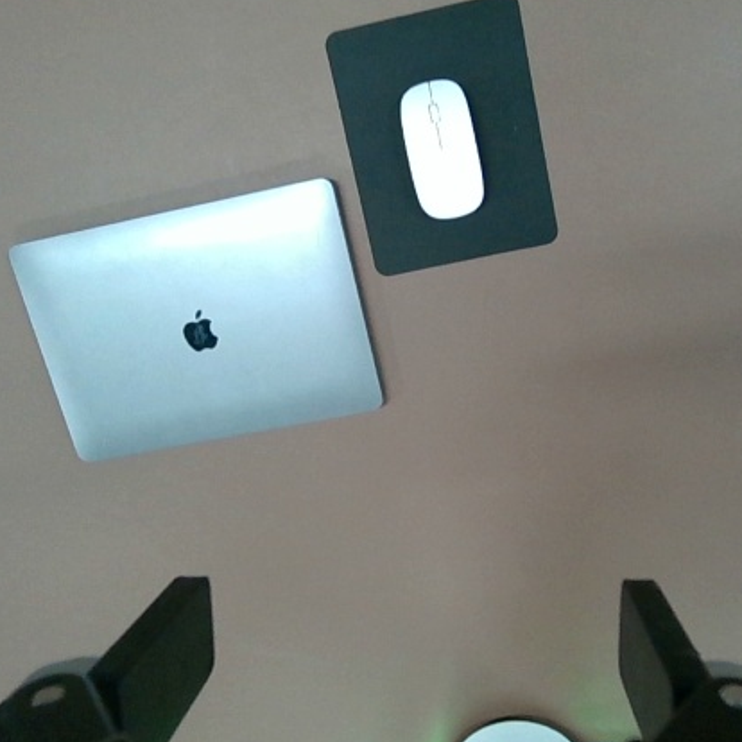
Q1. When the wrist drifts left in the image from above the silver laptop, is it going toward or away from the mouse?
A1. Away from.

Q2. When sorting by increasing size, is it an error if the mouse comes later than the silver laptop?
A2. Yes.

Q3. Suppose the silver laptop and a cup placed at the exact middle of the image trade positions. Which way does the cup travel, left or right?
A3. Left.

Q4. After applying np.flipud to the image, which would appear higher, the silver laptop or the mouse?
A4. The silver laptop.

